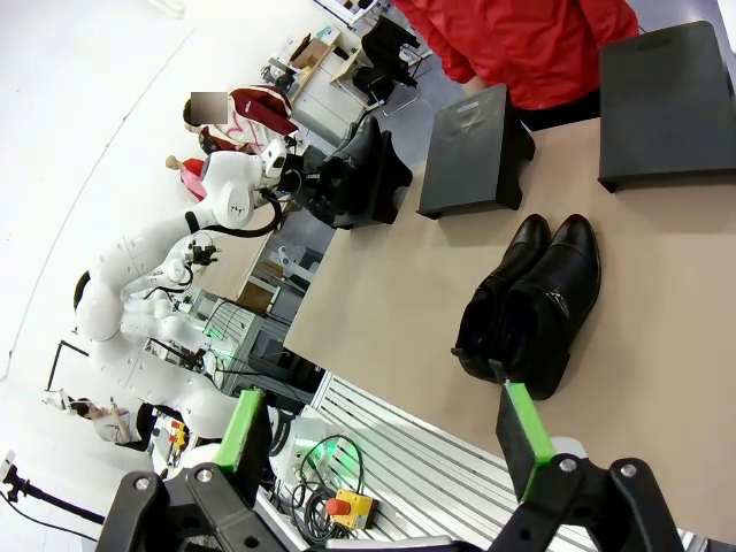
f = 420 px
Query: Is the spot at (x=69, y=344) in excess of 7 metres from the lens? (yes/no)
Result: No
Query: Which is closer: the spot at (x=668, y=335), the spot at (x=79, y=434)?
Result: The spot at (x=668, y=335) is closer to the camera.
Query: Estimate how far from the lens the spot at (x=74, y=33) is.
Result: The camera is 3.50 metres from the spot at (x=74, y=33).
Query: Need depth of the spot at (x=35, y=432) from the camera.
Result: The spot at (x=35, y=432) sits about 2.95 metres away.
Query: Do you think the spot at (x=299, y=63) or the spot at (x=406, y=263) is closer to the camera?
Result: The closer one is the spot at (x=406, y=263).
